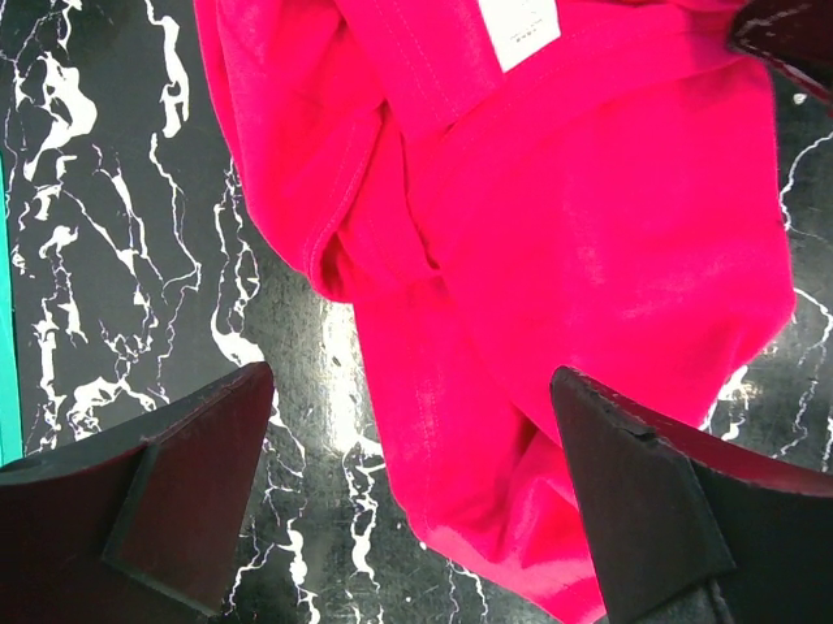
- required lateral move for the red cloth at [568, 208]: right
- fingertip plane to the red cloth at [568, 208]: 7.7 cm
